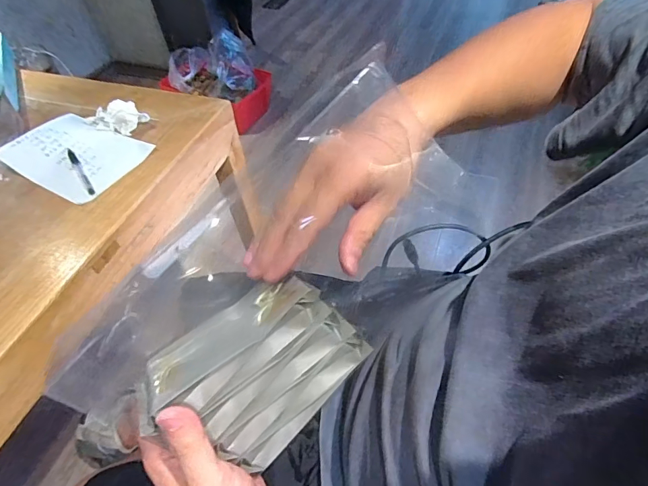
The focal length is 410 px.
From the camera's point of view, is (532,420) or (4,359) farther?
(4,359)

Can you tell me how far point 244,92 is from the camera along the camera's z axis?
1.896 m

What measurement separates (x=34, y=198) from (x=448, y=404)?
2.078 feet

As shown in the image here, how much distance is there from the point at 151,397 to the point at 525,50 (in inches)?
15.86

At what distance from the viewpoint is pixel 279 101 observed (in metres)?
2.163

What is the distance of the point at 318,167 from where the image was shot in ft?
0.933

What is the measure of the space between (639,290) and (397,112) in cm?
19.1

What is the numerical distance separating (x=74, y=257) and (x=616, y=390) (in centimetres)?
57.3

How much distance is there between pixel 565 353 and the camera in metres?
0.231

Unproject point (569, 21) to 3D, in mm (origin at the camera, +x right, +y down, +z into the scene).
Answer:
(212, -192, 355)

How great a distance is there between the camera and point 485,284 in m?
0.313

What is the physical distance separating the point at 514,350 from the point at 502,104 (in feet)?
0.702

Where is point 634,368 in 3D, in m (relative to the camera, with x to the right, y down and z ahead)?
(0.144, 0.058, 0.191)

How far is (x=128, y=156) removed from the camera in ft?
2.181

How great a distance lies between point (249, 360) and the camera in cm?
28.4

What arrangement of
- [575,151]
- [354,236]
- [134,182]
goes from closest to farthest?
[354,236] → [575,151] → [134,182]

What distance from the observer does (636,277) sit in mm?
210

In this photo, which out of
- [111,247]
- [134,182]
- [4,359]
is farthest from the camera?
[134,182]

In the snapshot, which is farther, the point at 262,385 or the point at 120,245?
the point at 120,245

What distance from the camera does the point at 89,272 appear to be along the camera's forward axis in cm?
53.2

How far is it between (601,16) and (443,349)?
0.304m

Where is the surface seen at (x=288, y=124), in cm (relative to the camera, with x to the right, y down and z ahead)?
(-18.3, -61.5, 212.9)

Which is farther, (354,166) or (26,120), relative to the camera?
(26,120)
